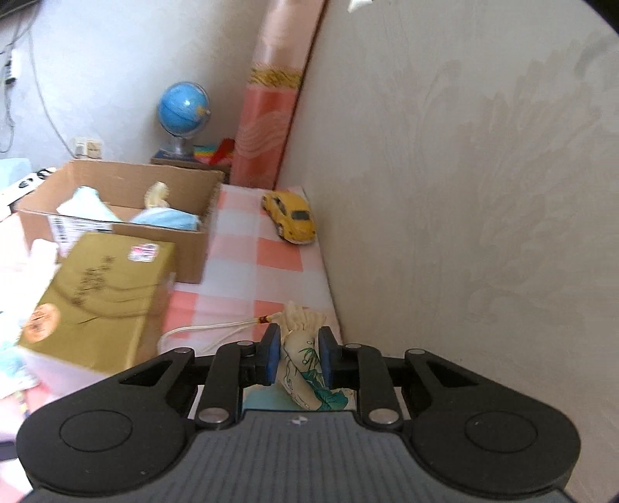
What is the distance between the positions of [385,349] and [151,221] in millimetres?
257

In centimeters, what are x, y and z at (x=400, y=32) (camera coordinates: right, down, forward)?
(10.5, -24.0, 21.1)

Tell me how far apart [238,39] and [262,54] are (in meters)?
0.45

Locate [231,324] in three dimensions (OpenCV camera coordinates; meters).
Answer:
(-0.061, 0.053, 0.250)

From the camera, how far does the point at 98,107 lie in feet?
3.00

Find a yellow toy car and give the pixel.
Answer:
(290,216)

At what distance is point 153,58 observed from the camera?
2.779ft

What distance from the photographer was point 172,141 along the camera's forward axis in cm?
99.8

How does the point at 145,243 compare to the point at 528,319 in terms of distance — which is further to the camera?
the point at 145,243

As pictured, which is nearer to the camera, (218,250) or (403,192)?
(403,192)

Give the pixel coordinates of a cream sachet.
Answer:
(304, 361)

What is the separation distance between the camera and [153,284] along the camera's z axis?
0.615ft

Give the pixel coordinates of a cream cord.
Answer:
[224, 324]

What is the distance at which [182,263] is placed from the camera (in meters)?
0.25

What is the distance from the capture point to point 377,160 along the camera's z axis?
256 millimetres

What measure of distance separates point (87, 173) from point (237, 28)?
3.209 feet

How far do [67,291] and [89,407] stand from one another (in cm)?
16.1

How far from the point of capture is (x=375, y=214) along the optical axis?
0.25 meters

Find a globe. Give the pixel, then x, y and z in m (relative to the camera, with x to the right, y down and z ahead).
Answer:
(183, 108), at (-0.410, -0.558, 0.857)

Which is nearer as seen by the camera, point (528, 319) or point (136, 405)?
point (136, 405)

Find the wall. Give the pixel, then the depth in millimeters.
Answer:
[464,193], 145 millimeters

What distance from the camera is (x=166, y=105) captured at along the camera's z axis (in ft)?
2.75
